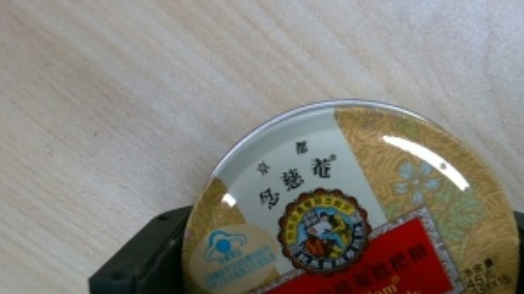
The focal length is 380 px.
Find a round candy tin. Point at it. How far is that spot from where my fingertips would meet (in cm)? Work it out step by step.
Where the fingertips would meet: at (335, 226), depth ≈ 11.2 cm
Round candy tin: at (349, 257), depth ≈ 6.8 cm
Forward = object depth - fingertip depth = 6.8 - 11.2 = -4.4 cm
Right of the fingertips ≈ -0.1 cm
Down from the fingertips ≈ 0.3 cm
Total distance = sqrt(forward^2 + right^2 + down^2) = sqrt((-4.4)^2 + (-0.1)^2 + 0.3^2) = 4.4 cm
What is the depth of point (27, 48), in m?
0.091
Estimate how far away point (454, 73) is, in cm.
9.2
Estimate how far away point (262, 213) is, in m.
0.067
